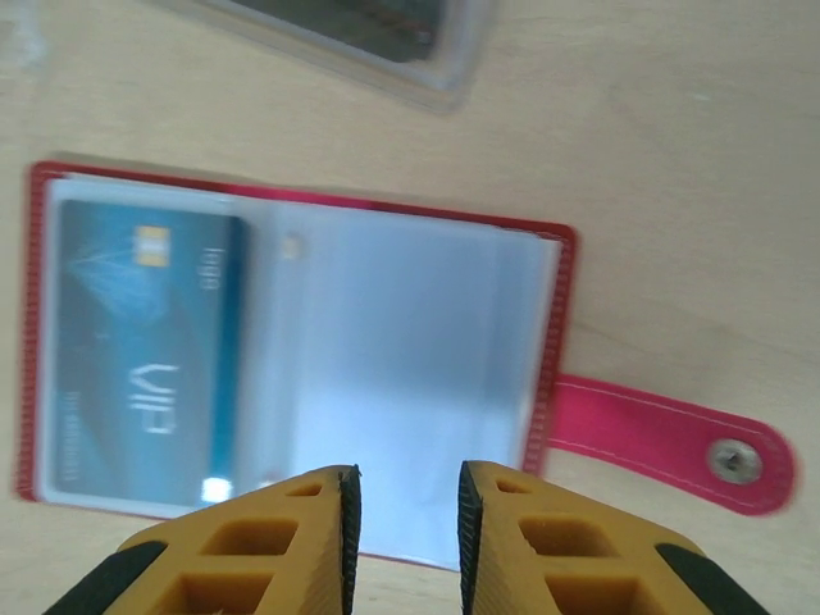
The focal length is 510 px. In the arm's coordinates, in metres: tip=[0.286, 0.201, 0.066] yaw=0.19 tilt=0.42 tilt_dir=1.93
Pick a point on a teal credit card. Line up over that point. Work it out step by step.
Teal credit card: pixel (141, 346)
Where the gripper would land: (425, 410)
Gap right in the image ≈ -0.082 m
Gap up in the image ≈ 0.019 m
Image right, in the arm's axes = (cos(yaw), sin(yaw)) = (cos(0.19), sin(0.19)) = (0.982, 0.189)
Image up, in the arm's axes = (-sin(yaw), cos(yaw)) = (-0.189, 0.982)
Move = gap right × image right + gap up × image up = -0.082 × (0.982, 0.189) + 0.019 × (-0.189, 0.982) = (-0.084, 0.003) m
Target = tip + move = (0.286, 0.201) + (-0.084, 0.003) = (0.202, 0.204) m
Distance to move = √((-0.084)² + 0.003²) = 0.084 m
Lined up before moving (within 0.02 m)? 0.084 ≥ 0.02, so no
